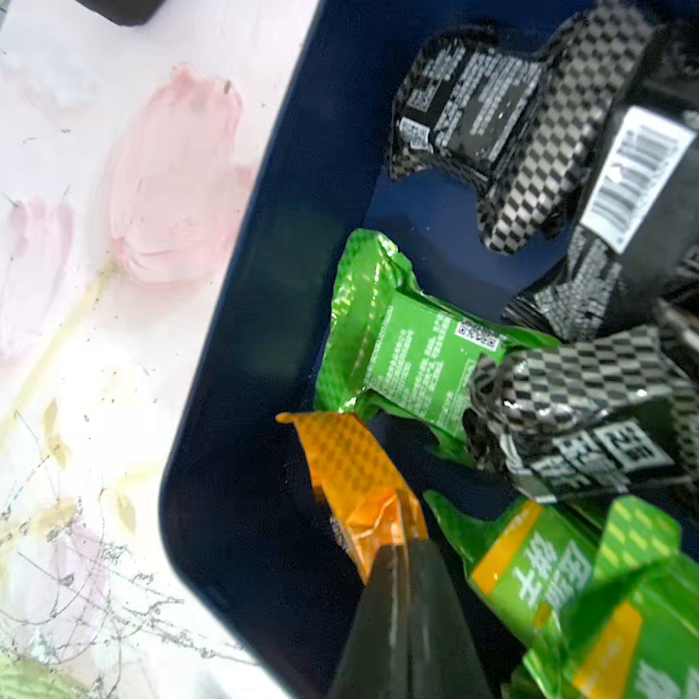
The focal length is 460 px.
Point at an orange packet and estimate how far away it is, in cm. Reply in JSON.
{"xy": [360, 484], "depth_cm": 11.6}
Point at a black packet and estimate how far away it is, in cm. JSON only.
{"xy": [586, 416], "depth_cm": 10.1}
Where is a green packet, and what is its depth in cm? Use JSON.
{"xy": [405, 343], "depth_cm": 14.4}
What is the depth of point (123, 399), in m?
0.233
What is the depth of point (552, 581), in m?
0.116
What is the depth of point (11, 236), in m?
0.299
